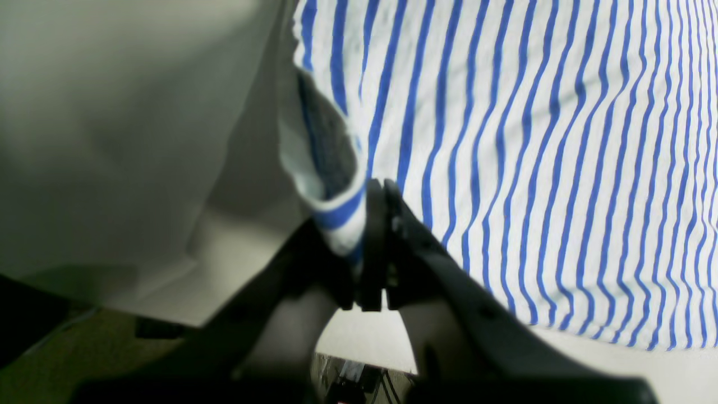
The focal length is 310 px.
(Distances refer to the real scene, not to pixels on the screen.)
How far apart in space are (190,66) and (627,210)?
295 mm

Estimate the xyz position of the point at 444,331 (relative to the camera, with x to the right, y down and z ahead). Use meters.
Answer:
(0.017, 0.028, 0.067)

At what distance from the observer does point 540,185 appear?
0.204m

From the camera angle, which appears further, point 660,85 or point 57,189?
point 660,85

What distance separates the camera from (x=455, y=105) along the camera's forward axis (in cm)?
18.3

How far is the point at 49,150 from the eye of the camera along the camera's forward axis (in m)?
0.138

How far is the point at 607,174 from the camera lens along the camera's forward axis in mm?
215

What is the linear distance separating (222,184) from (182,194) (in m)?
0.019

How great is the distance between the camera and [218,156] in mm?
152

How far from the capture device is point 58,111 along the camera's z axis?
0.455 ft

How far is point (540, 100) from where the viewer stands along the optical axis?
20.1 cm

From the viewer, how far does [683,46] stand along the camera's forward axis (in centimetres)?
22.7

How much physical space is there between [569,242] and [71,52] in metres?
0.303

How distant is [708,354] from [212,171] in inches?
15.57

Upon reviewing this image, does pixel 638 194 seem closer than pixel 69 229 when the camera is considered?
No

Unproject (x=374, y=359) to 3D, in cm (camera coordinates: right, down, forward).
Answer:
(0.5, 8.5, 16.7)

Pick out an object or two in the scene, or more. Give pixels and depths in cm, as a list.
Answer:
- T-shirt (533,169): 20.3 cm

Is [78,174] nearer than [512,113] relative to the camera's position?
Yes
